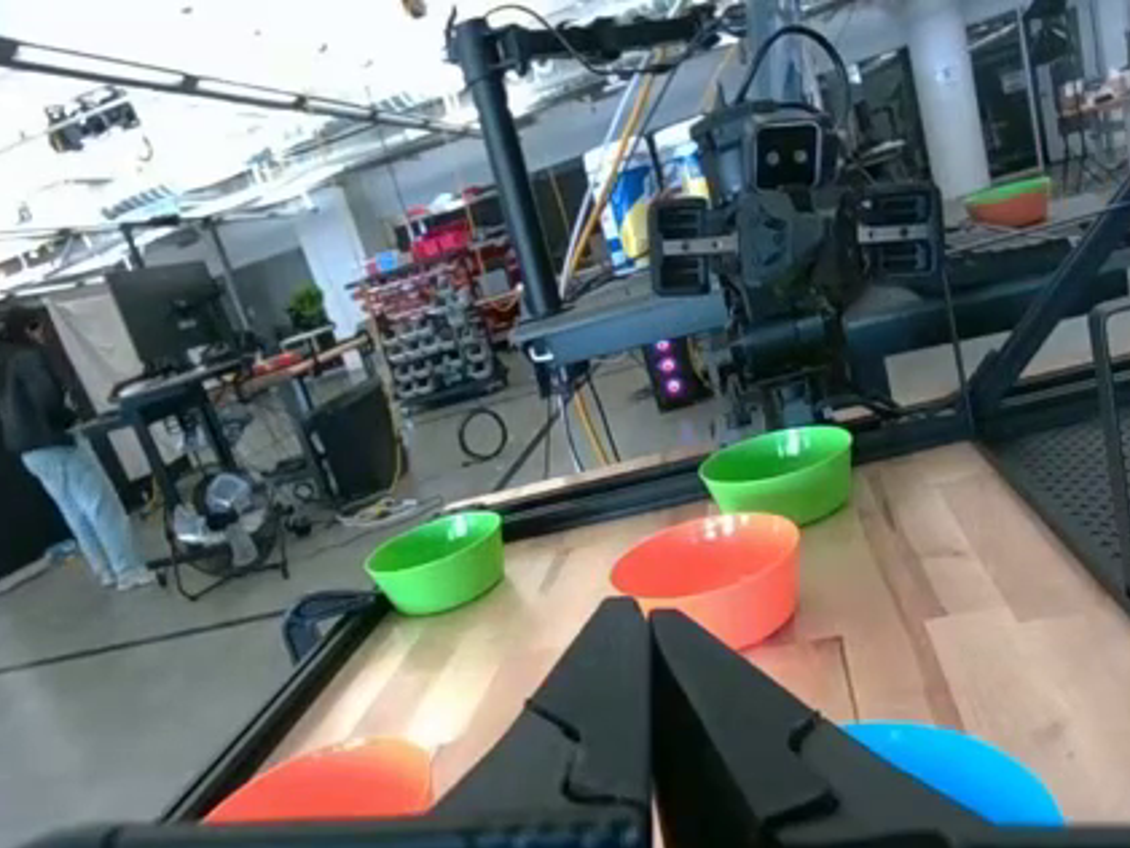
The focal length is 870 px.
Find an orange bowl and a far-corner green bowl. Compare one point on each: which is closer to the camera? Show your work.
Orange bowl: at (734, 548), depth ≈ 45.9 cm
Far-corner green bowl: at (452, 575), depth ≈ 51.3 cm
Compare the depths: 45.9 < 51.3
Closer to the camera: orange bowl
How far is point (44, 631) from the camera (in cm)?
343.0
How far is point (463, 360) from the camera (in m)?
4.235
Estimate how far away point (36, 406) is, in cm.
342.9
